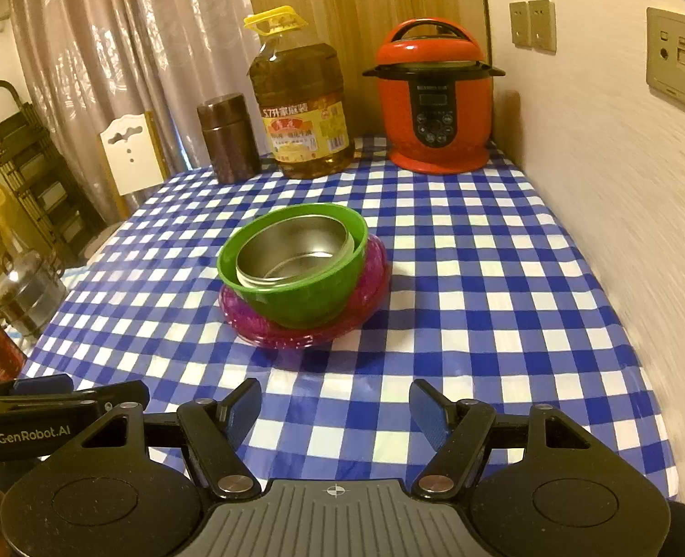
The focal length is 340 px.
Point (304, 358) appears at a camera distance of 33.2 cm.
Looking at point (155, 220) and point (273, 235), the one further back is point (155, 220).
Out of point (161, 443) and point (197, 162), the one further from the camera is point (197, 162).
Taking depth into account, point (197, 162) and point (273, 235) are 165.5 cm apart.
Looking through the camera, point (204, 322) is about 39.6 cm away.
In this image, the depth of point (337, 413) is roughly 28.0 cm.
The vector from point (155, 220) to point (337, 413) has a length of 59.9 cm.
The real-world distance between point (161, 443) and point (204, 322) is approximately 34.3 cm.
